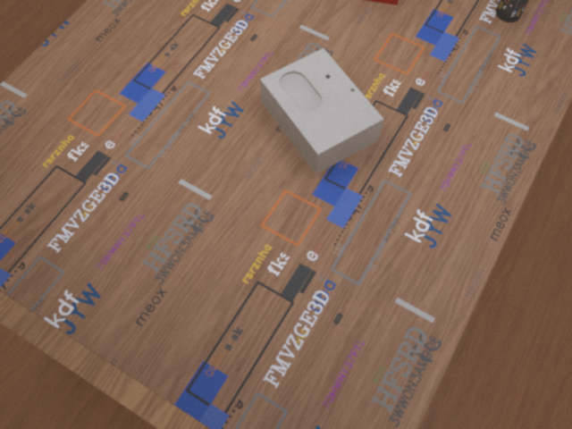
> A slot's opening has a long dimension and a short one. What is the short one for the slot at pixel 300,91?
2 inches
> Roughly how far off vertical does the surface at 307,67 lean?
90 degrees
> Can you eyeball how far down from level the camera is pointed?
64 degrees
